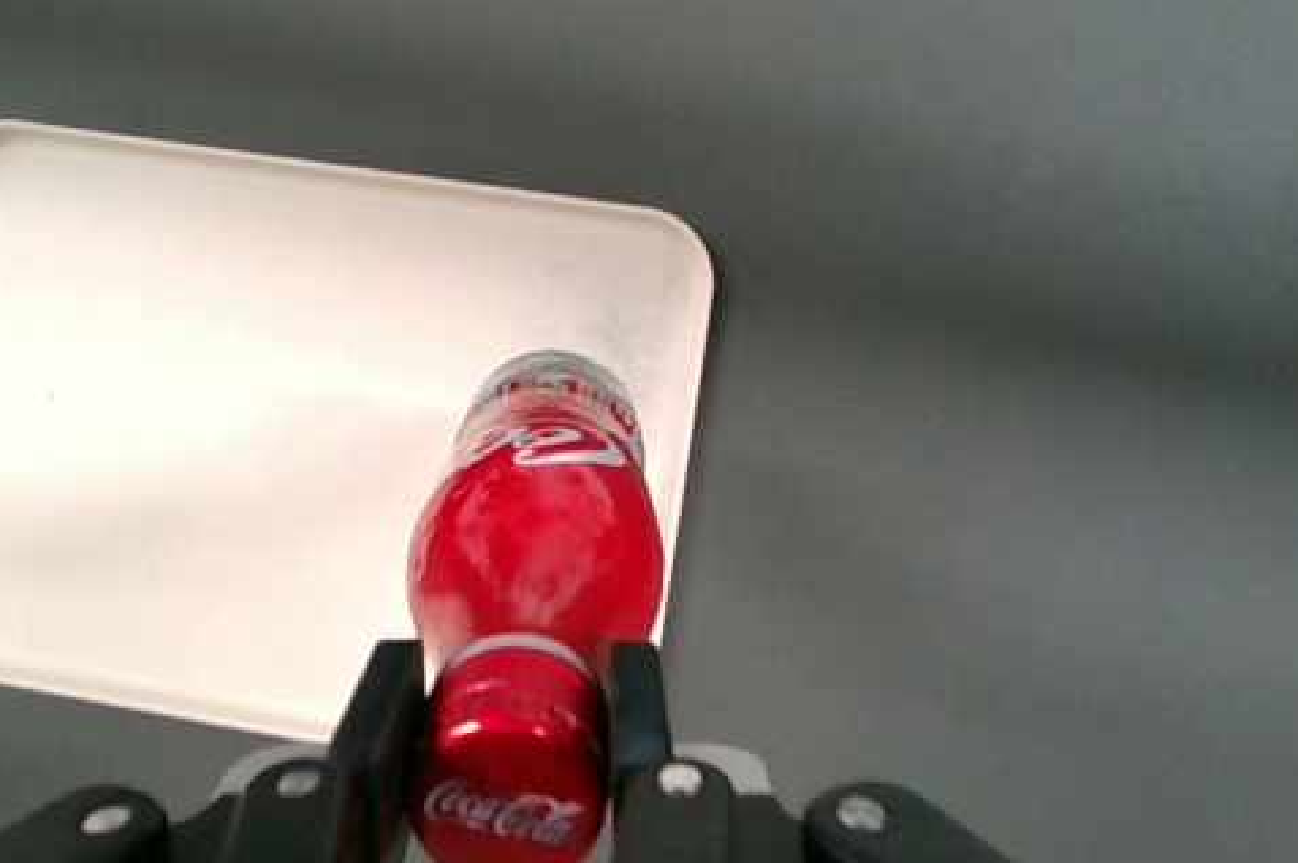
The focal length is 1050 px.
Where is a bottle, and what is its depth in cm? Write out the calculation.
Pixel: (539, 544)
Edge pixels: (416, 620), (653, 620)
Size in the image = 653 - 416 = 237 px
Real size ≈ 4.1 cm
Depth = focal length × real size / size in the image = 1050 × 4.1 / 237 = 18.2 cm
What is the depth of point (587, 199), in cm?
49.8
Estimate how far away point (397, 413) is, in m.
0.498
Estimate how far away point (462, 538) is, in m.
0.184
